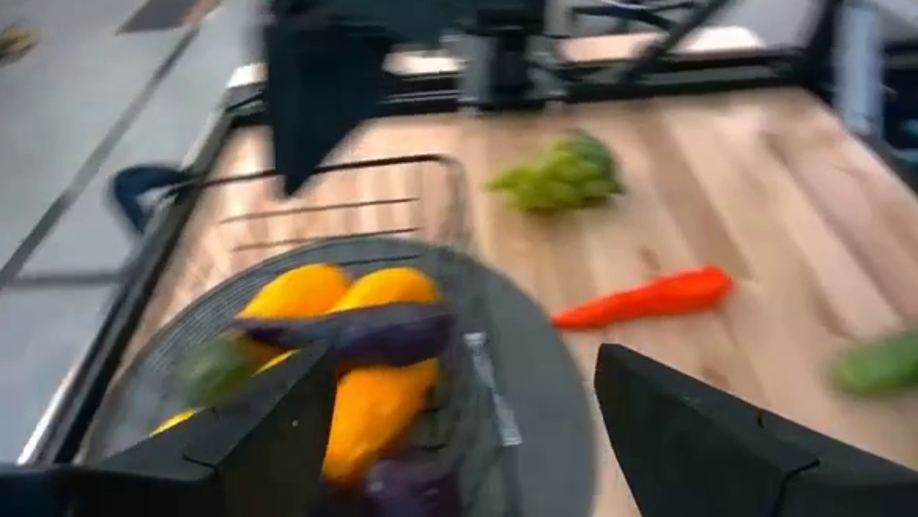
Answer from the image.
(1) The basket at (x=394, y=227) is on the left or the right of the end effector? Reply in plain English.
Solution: With respect to the fingers, the basket at (x=394, y=227) is located on the left.
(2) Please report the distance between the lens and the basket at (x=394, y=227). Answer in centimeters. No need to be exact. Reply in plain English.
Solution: The basket at (x=394, y=227) lies at roughly 51 cm from the camera.
